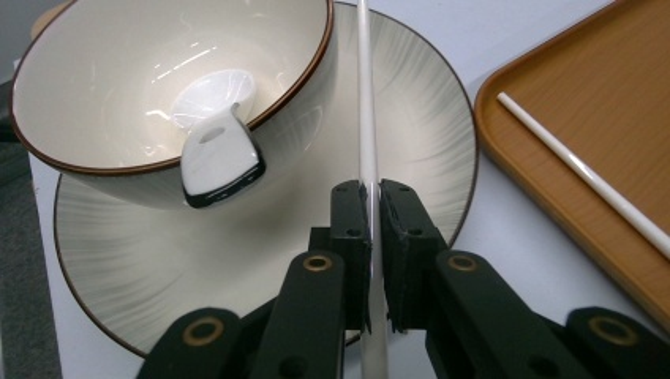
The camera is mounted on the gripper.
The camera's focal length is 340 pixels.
[request] Tell me the distance between the camera and the tray at (x=601, y=95). [cm]
[reply] 16.3 centimetres
[request] Range to the surface at (x=647, y=232) (cm)?
[reply] 13.2 centimetres
[request] How far does the camera sit from the surface at (x=275, y=215) (cm)?
[reply] 15.5 centimetres
